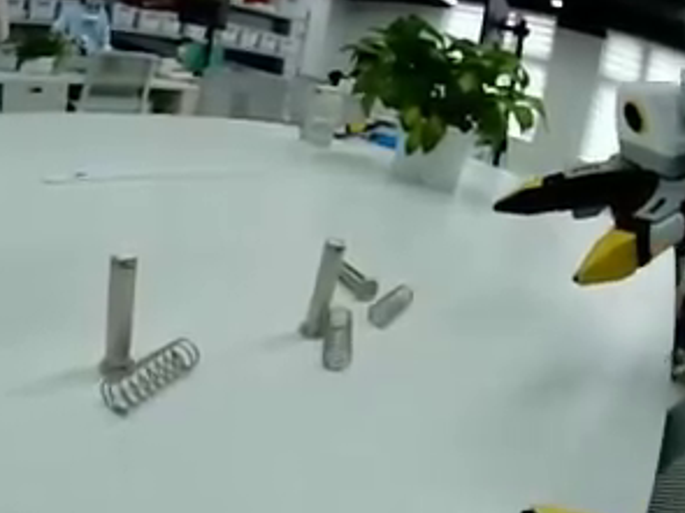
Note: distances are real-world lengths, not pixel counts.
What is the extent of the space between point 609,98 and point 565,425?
19.457ft

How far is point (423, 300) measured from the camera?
38.7cm

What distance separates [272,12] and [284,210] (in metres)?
6.578

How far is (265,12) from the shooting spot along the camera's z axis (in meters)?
6.121

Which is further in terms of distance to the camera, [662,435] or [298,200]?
[298,200]

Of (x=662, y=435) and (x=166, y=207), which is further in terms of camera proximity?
(x=166, y=207)

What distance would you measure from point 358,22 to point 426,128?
6881 mm

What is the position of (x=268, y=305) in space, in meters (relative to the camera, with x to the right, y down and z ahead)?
(-0.047, 0.031, 0.311)

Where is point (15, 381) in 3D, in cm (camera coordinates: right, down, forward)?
(-14.2, 5.4, 17.5)

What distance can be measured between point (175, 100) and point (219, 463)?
342.8 cm

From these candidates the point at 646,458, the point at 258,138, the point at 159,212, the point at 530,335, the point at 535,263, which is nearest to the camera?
the point at 646,458

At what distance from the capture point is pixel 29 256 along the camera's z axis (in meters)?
0.285

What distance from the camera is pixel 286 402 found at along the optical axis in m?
0.221

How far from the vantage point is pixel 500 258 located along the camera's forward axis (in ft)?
1.905

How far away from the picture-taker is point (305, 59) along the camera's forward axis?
6723 millimetres

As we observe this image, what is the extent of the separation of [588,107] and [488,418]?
19.331 ft

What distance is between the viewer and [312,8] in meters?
6.625

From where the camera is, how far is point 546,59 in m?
5.366

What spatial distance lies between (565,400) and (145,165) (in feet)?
1.824

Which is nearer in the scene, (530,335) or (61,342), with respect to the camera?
(61,342)

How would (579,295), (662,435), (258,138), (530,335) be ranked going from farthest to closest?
1. (258,138)
2. (579,295)
3. (530,335)
4. (662,435)

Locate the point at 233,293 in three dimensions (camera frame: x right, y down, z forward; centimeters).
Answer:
(-7.1, 2.4, 31.3)

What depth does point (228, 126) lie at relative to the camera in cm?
116.3
